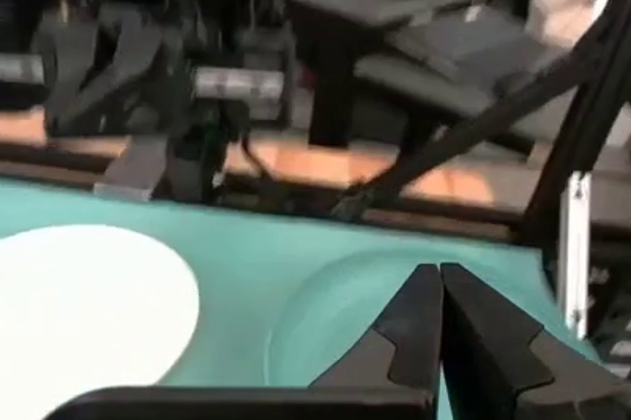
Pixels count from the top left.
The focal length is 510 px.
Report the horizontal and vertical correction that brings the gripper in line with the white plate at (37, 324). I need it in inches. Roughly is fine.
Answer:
left: 10 inches; down: 6 inches
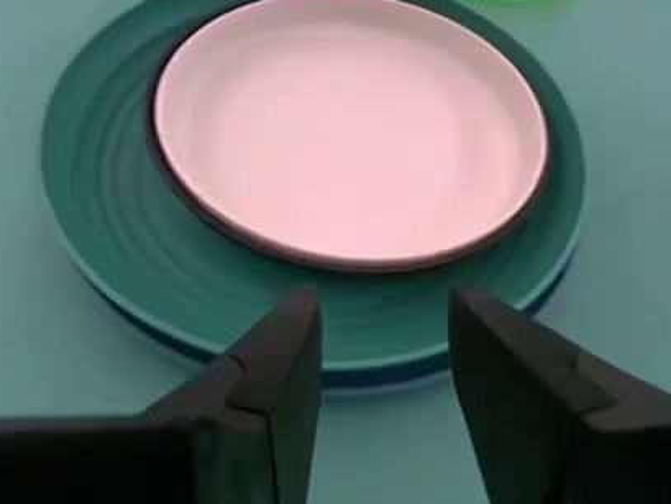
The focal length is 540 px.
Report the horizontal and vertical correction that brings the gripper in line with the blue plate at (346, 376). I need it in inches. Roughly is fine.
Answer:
left: 0 inches; down: 2 inches
